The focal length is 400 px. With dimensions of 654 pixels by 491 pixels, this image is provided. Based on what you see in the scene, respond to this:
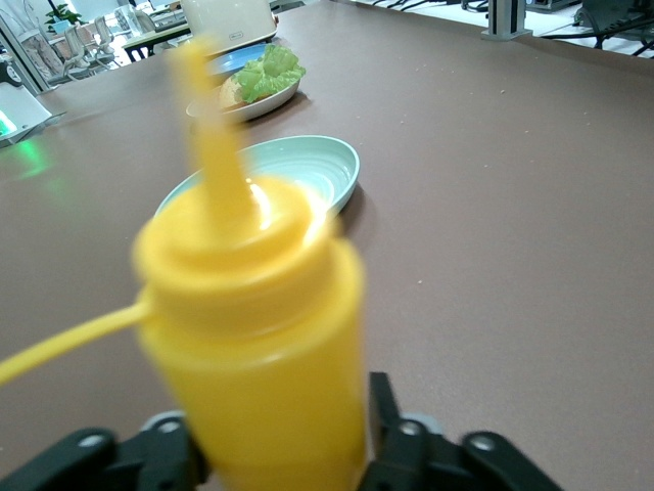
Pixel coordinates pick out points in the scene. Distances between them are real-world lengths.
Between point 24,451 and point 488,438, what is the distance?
0.265 metres

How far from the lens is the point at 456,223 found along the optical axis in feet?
0.966

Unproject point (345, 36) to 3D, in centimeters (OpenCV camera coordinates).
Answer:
(3.8, -49.4, 92.1)

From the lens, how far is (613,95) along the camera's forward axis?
0.390m

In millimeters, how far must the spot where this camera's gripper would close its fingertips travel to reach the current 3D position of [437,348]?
87

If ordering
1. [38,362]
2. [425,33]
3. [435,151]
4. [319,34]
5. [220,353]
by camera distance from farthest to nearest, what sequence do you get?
[319,34] > [425,33] > [435,151] > [38,362] > [220,353]

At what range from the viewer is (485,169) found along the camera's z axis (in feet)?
1.122

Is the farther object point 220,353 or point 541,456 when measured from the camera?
point 541,456

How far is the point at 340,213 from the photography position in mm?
344

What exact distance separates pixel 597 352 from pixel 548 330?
23mm

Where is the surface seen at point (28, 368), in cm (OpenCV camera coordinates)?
(-21.2, 8.6, 27.6)

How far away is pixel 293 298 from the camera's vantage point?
0.081 meters

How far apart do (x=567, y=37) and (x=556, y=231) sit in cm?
43.9

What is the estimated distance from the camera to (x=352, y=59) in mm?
742

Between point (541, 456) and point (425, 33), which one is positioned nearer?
point (541, 456)

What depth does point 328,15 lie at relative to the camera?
1225 millimetres

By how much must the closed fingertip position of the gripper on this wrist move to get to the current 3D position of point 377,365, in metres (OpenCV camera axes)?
(0.037, 0.005, 0.053)

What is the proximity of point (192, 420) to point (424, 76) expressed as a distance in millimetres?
579

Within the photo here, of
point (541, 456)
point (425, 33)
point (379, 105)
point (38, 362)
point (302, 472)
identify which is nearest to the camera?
point (302, 472)

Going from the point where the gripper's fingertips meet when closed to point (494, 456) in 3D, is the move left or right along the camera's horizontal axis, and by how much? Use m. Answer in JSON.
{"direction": "right", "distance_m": 0.052}

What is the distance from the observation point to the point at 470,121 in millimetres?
423

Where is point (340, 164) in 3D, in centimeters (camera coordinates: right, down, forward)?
(1.1, -8.0, 38.5)

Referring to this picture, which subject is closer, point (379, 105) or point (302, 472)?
point (302, 472)

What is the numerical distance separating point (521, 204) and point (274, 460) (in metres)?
0.262

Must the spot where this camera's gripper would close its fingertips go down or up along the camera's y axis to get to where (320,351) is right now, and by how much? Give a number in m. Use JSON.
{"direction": "up", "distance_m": 0.037}

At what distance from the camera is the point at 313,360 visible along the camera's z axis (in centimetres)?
8.7
